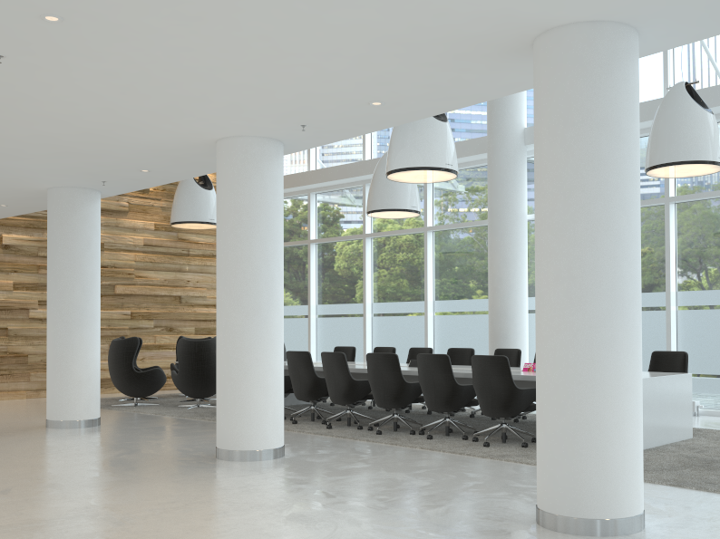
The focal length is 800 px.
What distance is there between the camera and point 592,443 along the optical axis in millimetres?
4718

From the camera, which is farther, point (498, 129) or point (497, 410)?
point (498, 129)

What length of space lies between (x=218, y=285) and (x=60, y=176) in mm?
3227

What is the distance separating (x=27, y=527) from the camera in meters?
5.05

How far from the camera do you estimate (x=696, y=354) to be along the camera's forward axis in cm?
1157

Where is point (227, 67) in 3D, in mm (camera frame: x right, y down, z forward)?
(-937, -1425, 5806)

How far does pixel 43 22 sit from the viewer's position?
499 cm

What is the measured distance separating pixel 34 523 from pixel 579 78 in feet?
14.5

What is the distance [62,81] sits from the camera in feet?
20.2

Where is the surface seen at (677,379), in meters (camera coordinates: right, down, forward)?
(3.46, 1.19, 8.61)

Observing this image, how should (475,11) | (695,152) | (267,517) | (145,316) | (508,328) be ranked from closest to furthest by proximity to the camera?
(475,11)
(267,517)
(695,152)
(508,328)
(145,316)

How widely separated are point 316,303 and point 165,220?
11.9ft

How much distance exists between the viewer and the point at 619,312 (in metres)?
4.79

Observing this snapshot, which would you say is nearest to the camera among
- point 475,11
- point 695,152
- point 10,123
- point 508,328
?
point 475,11

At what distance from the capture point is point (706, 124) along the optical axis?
9065mm

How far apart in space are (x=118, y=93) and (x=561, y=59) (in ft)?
11.3

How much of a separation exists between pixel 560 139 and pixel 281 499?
3.19 meters

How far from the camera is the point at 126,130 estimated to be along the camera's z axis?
762 centimetres

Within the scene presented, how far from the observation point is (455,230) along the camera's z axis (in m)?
15.0

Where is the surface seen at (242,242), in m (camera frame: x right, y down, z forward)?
(-1.11, -0.26, 7.71)

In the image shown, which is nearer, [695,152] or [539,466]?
[539,466]

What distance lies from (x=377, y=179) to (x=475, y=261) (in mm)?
2926
